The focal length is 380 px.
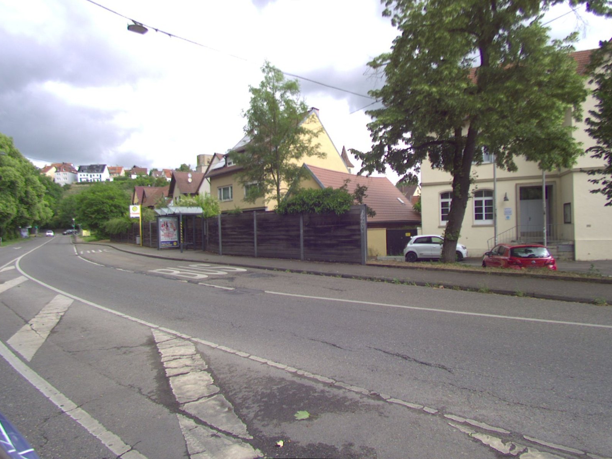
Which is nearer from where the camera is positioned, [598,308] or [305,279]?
[598,308]

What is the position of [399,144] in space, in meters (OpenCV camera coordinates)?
(3.75, -3.34, 15.48)

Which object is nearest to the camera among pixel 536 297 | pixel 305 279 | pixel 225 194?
pixel 536 297

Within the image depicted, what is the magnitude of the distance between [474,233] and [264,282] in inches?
682

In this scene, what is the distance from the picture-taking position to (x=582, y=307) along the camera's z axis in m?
6.86

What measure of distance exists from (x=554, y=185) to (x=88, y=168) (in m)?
37.4

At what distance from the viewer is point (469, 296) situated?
8.21 metres

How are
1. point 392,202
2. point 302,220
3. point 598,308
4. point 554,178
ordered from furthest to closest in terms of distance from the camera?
point 392,202 > point 554,178 > point 302,220 > point 598,308

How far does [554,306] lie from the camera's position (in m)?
7.12

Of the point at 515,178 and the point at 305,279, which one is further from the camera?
the point at 515,178

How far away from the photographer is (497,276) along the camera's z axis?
9.87 m

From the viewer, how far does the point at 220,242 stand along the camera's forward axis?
19.6 m

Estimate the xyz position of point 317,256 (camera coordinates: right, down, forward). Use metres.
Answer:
(0.44, 1.03, 14.82)

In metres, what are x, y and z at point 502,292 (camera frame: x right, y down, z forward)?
(4.20, 1.32, 8.28)

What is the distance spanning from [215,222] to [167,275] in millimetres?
6833

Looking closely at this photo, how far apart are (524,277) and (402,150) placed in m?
7.45

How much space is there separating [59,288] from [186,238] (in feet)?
50.1

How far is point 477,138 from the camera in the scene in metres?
13.3

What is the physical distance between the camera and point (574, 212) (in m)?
20.1

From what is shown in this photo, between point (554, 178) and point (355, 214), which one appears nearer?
point (355, 214)

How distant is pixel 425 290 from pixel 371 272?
102 inches

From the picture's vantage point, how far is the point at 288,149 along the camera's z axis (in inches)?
622

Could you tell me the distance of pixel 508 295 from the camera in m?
8.04
